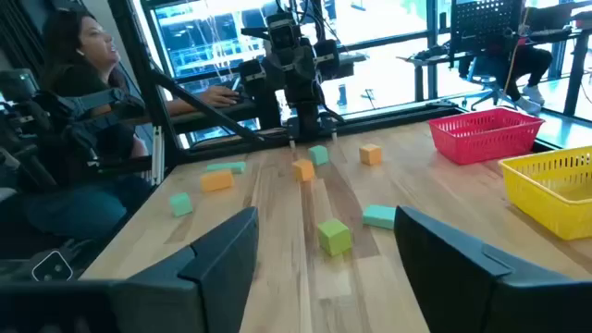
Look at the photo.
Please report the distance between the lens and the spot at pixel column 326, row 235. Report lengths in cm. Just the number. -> 35.7
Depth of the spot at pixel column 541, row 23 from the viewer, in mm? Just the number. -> 2435
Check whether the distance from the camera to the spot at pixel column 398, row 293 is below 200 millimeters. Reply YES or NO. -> NO
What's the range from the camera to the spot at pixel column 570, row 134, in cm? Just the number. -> 244.7
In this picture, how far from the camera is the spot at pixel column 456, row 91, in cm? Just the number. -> 340.6
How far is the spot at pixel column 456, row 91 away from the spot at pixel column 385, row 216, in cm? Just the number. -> 356.2
